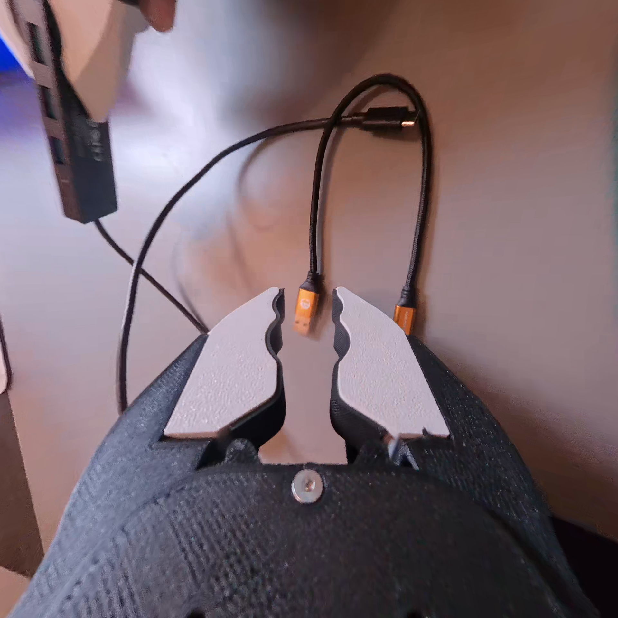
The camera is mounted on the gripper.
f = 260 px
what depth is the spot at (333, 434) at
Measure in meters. about 0.183 m
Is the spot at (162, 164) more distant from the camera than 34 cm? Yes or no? no
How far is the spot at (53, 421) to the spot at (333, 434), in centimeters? about 31.2 cm
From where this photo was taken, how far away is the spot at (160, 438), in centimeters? about 6.2 cm
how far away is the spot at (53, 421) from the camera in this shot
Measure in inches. about 11.1 in
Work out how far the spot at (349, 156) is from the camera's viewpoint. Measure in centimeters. about 15.8 cm
